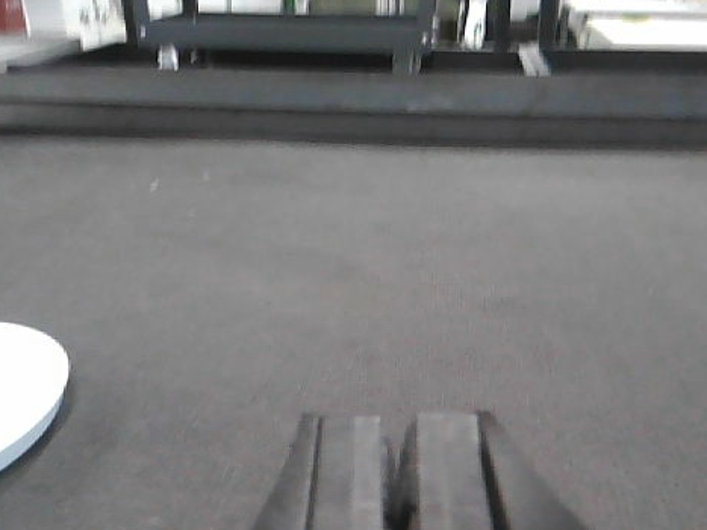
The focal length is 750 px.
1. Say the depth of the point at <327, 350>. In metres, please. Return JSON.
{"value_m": 0.530}
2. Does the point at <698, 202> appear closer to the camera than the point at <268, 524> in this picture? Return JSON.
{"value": false}
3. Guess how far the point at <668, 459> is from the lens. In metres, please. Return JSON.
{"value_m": 0.408}
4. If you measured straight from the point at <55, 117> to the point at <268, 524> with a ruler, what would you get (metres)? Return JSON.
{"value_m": 1.115}
